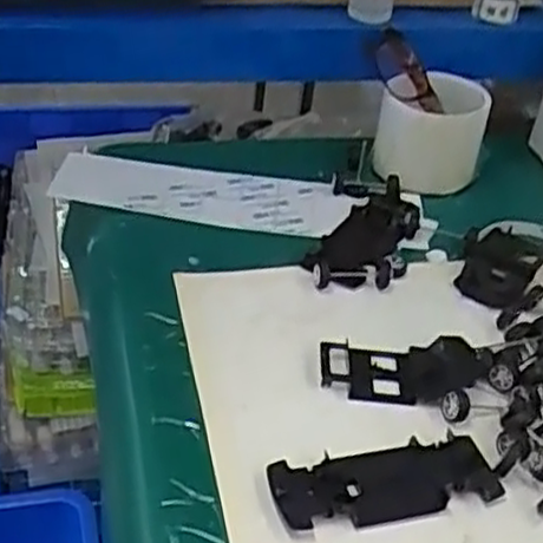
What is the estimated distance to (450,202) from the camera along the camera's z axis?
0.737 m

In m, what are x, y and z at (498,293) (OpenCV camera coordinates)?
(0.161, 0.016, 0.622)

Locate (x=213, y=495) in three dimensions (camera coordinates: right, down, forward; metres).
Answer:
(-0.031, 0.119, 0.455)

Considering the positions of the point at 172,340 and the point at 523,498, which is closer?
the point at 523,498

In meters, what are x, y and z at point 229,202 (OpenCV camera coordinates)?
(-0.034, -0.055, 0.694)

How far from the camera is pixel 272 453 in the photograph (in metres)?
0.476

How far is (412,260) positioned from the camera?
0.652 meters

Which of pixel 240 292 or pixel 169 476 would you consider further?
pixel 240 292

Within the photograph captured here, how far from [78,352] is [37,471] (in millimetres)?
213

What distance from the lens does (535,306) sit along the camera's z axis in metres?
0.612

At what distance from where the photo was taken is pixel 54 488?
99.1 cm

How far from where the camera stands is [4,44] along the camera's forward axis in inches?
25.95

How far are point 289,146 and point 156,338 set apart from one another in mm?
278

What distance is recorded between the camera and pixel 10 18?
2.292 ft

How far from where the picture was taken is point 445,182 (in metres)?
0.737

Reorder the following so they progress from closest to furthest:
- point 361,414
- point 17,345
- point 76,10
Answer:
point 361,414 < point 76,10 < point 17,345

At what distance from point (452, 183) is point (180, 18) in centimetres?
26.6

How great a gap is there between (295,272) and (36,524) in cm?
54.1

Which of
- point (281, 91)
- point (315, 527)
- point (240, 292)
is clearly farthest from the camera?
point (281, 91)

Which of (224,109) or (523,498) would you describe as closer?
(523,498)

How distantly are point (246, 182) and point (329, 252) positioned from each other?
117 mm

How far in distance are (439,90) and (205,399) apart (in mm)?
347

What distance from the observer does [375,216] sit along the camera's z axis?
0.693 m
